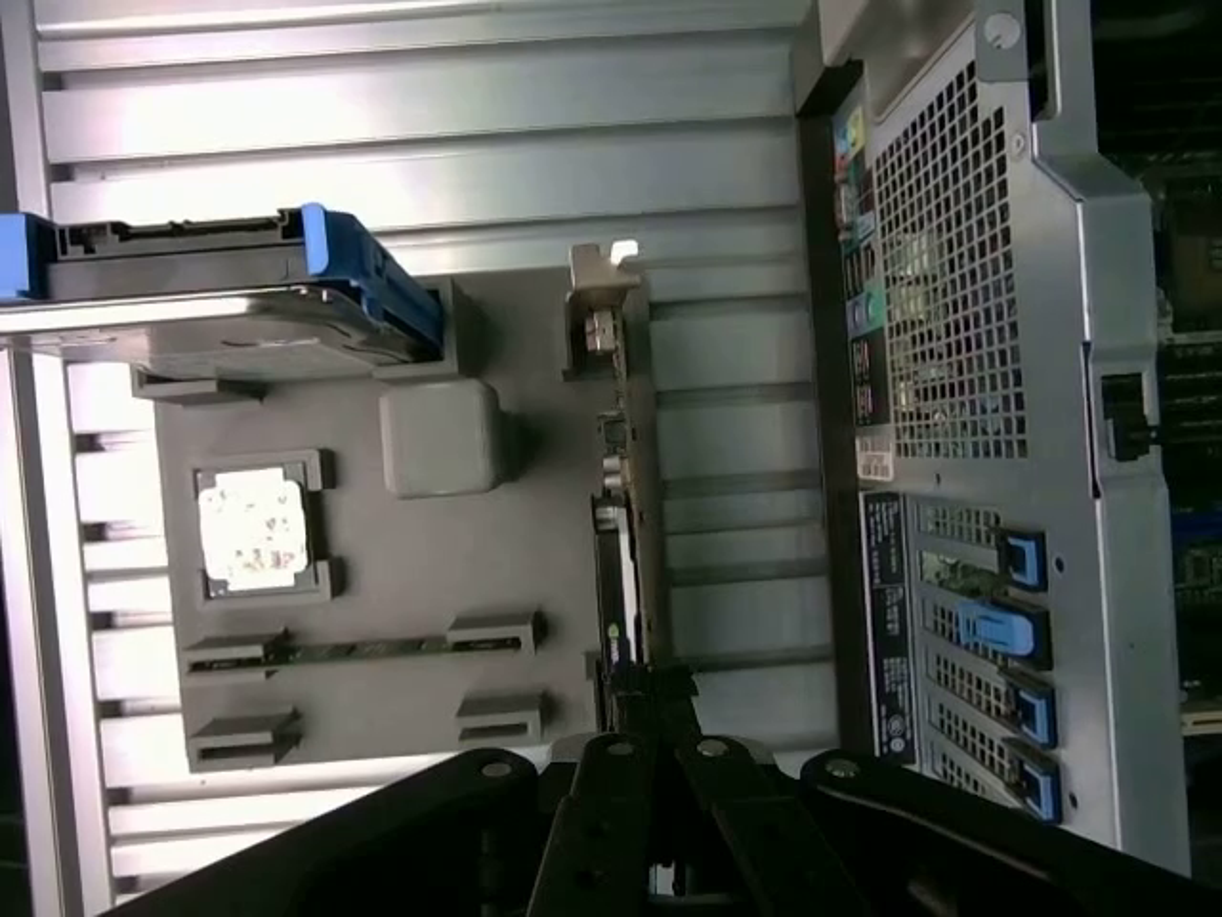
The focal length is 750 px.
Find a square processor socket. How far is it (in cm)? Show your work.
Position in the image: (256, 501)
Opposite edges: (259, 454), (270, 607)
Size in the image = sqrt((270 - 259)**2 + (607 - 454)**2) = 153 px
Physical size ~ 6.4 cm
Distance = focal length * physical size / size in the image = 750 * 6.4 / 153 = 31.4 cm
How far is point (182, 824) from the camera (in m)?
0.339
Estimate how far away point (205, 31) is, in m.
0.330
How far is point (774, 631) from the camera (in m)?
0.336
